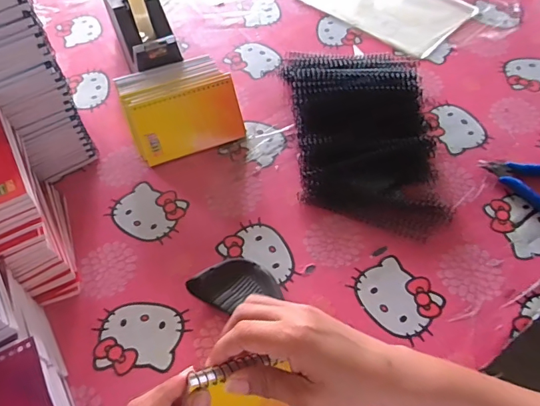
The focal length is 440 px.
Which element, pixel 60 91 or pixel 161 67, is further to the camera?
pixel 161 67

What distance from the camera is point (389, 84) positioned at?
1.804 ft

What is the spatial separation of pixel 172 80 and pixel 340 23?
0.321 metres

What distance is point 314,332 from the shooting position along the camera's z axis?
0.943 feet

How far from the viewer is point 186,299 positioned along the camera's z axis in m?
0.458

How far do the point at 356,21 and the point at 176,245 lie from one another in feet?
1.588

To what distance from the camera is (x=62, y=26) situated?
0.710m

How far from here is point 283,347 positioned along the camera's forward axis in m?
0.284

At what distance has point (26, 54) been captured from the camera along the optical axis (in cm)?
41.1

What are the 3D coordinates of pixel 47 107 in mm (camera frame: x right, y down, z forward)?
(-248, -107, 465)

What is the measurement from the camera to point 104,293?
45.9 centimetres

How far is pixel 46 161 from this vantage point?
0.496 m

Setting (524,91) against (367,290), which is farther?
(524,91)

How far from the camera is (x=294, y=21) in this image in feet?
2.352

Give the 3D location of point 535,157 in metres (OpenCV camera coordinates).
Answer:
(0.332, -0.059, 0.572)

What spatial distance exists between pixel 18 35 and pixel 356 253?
409 mm

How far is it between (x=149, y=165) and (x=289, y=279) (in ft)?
0.759

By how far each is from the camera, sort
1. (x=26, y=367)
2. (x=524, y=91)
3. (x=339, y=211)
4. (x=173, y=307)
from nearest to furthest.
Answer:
(x=26, y=367) < (x=173, y=307) < (x=339, y=211) < (x=524, y=91)

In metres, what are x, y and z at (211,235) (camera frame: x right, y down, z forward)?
(-0.069, 0.036, 0.501)

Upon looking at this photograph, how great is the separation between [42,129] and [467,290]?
0.492 metres

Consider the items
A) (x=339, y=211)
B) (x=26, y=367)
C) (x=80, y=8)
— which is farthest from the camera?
(x=80, y=8)

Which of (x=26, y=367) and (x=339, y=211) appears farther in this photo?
(x=339, y=211)

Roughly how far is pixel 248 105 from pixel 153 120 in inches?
5.74
